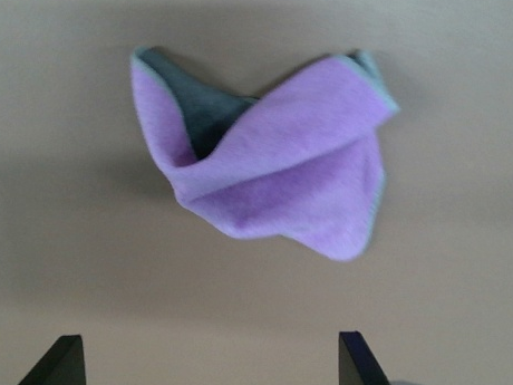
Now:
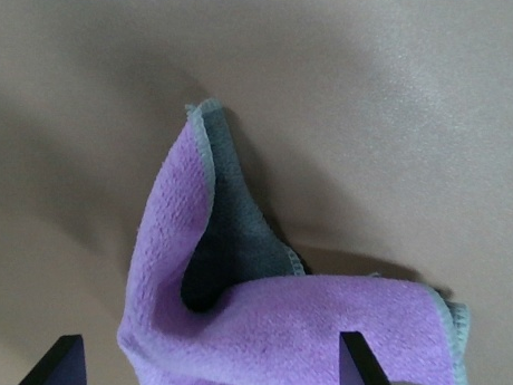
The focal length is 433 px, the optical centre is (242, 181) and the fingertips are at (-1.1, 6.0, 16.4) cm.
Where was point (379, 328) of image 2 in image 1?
[312, 95]
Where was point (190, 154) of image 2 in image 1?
[143, 78]
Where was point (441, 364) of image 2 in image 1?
[361, 89]
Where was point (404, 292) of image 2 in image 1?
[317, 68]
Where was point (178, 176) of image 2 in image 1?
[143, 92]
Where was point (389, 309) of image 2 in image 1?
[313, 82]
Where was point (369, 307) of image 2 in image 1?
[300, 89]
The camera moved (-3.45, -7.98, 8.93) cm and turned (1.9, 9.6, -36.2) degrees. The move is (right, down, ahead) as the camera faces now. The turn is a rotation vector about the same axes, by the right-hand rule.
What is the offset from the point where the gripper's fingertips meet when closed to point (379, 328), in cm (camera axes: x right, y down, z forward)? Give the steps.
In image 1: (312, 95)
Lens distortion: small
Without the rotation = (312, 95) rotated by (-1.9, -9.6, 36.2) degrees = (275, 145)
Parallax in y = 145 - 328 = -183 px
Pixels from centre = 145 - 181 = -36 px
Depth = (focal length × move down - pixels from centre × move ahead) / parallax = (433 × (-7.98) - (-36) × 8.93) / (-183) = (-3455.34 - (-321.48)) / (-183) = -3133.86 / (-183) = 17.1 cm
Right of the camera = (x - centre x) × depth / focal length = (379 - 242) × 17.1 / 433 = 5.4 cm
Down from the camera = (y - centre y) × depth / focal length = (328 - 181) × 17.1 / 433 = 5.8 cm
Offset = (right, down, depth) - fingertips = (5.4, 5.8, 17.1) - (-1.1, 6.0, 16.4) = (6.5, -0.2, 0.7) cm
If I closed now, would that point be between the fingertips? no
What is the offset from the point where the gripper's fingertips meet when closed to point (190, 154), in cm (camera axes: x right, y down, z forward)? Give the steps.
In image 1: (143, 78)
Lens distortion: small
Without the rotation = (143, 78) rotated by (-1.9, -9.6, 36.2) degrees = (149, 26)
Parallax in y = 26 - 154 = -128 px
Pixels from centre = 26 - 181 = -155 px
Depth = (focal length × move down - pixels from centre × move ahead) / parallax = (433 × (-7.98) - (-155) × 8.93) / (-128) = (-3455.34 - (-1384.15)) / (-128) = -2071.19 / (-128) = 16.2 cm
Right of the camera = (x - centre x) × depth / focal length = (190 - 242) × 16.2 / 433 = -1.9 cm
Down from the camera = (y - centre y) × depth / focal length = (154 - 181) × 16.2 / 433 = -1.0 cm
Offset = (right, down, depth) - fingertips = (-1.9, -1.0, 16.2) - (-1.1, 6.0, 16.4) = (-0.8, -7.0, -0.2) cm
If I closed now, would that point be between the fingertips? no
